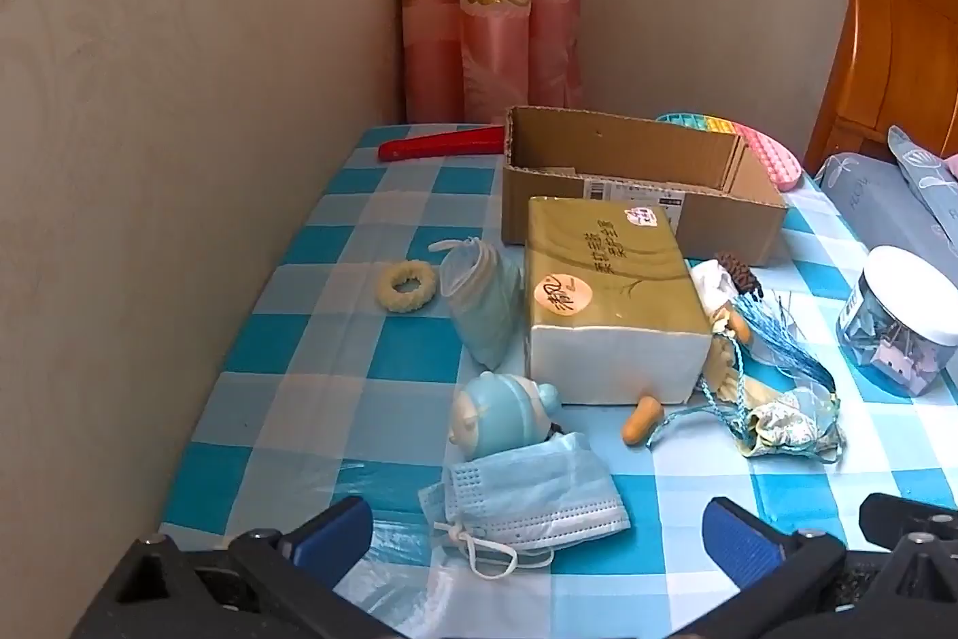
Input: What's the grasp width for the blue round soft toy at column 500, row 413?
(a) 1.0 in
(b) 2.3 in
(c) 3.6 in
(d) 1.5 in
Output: d
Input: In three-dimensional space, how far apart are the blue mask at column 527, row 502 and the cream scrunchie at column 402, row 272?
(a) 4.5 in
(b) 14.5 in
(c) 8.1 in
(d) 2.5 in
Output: c
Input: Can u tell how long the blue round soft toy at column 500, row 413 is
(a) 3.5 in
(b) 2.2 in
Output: b
